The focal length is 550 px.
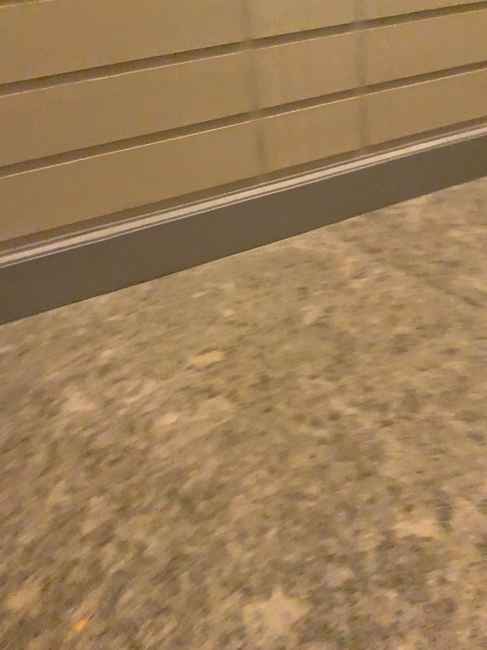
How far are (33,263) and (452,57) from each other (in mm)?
2410

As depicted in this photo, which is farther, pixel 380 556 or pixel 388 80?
pixel 388 80

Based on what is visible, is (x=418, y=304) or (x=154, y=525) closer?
(x=154, y=525)

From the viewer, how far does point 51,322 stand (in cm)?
236

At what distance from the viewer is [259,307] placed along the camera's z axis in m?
2.23

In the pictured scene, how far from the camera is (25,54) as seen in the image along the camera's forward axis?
2132 millimetres

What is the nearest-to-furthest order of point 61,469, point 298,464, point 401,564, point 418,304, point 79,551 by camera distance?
point 401,564 → point 79,551 → point 298,464 → point 61,469 → point 418,304

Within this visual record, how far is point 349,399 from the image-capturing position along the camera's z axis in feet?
5.40

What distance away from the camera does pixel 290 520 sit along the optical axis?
1.29 m

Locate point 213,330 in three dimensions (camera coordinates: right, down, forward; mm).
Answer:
(-118, 21, 2123)

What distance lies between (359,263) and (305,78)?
3.17ft

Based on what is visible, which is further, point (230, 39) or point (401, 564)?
point (230, 39)

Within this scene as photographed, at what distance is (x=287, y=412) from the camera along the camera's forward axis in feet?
5.35

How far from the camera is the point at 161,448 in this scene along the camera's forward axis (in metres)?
1.57

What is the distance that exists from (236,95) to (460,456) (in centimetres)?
191

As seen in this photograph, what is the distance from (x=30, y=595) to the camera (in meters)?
1.21

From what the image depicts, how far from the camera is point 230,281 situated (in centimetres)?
249

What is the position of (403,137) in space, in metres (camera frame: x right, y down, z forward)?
(0.88, -1.03, 2.99)

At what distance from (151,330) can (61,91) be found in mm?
1054

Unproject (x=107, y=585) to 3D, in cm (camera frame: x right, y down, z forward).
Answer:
(-30, 57, 120)

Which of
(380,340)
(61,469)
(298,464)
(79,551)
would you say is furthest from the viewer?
(380,340)

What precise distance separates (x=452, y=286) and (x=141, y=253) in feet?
4.61

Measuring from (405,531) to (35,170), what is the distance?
200 cm
